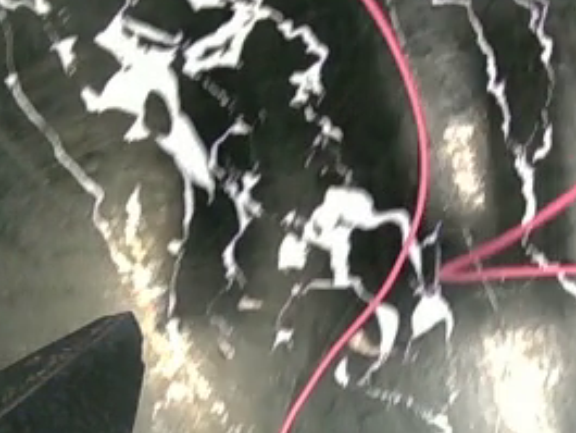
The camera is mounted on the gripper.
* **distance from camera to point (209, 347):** 197 millimetres
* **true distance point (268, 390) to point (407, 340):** 34 millimetres
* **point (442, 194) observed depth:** 186 millimetres
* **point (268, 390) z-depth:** 199 millimetres
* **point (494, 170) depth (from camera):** 184 millimetres
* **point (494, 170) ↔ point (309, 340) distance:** 57 millimetres
